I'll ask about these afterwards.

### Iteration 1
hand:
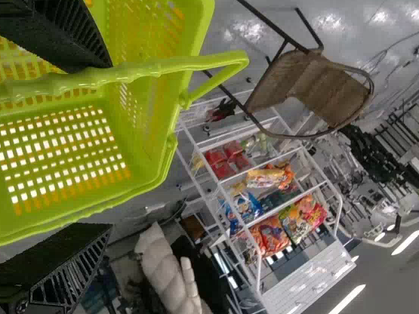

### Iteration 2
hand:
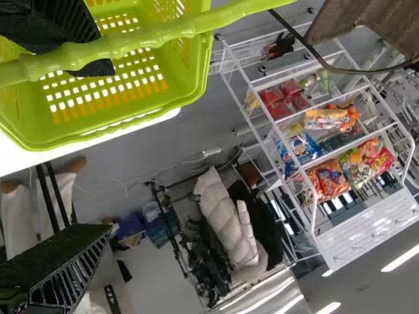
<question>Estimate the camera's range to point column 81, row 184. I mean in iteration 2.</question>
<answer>about 9.1 feet</answer>
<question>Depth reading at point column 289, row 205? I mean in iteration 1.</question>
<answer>about 6.3 feet</answer>
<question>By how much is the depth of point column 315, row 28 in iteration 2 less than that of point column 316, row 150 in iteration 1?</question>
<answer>9.8 feet</answer>
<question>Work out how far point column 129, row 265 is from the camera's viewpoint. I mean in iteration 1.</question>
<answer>about 10.9 feet</answer>
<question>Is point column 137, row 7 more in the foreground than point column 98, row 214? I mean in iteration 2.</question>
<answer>yes</answer>
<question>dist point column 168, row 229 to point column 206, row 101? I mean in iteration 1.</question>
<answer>about 8.5 feet</answer>
